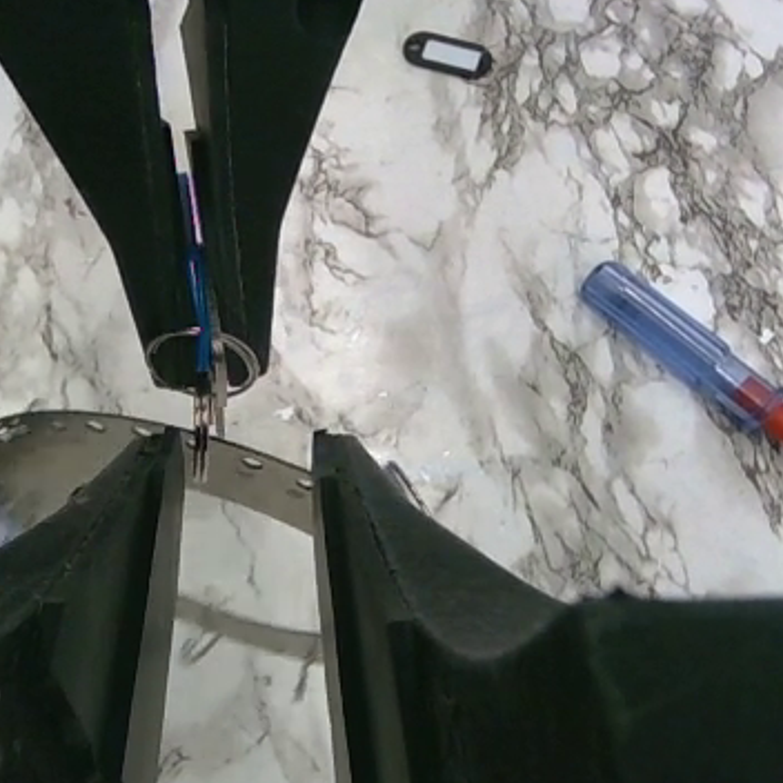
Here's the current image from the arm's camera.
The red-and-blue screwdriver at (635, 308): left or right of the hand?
For the red-and-blue screwdriver at (635, 308), it's right.
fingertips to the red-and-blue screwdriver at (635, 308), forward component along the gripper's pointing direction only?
Around 178 millimeters forward.
